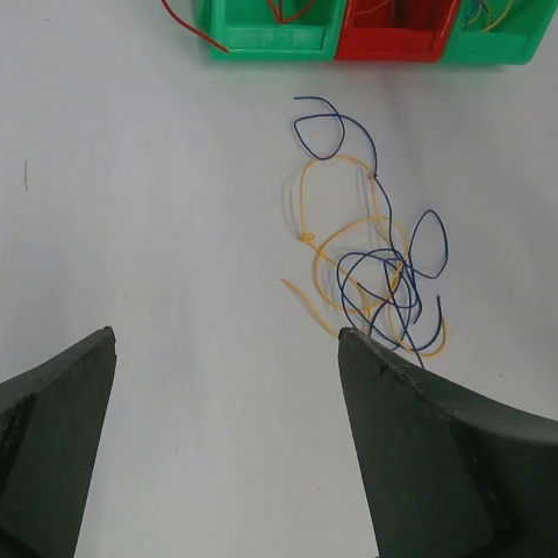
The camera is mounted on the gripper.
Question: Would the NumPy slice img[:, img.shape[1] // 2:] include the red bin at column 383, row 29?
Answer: yes

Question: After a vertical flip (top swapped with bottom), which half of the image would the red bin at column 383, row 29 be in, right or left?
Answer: right

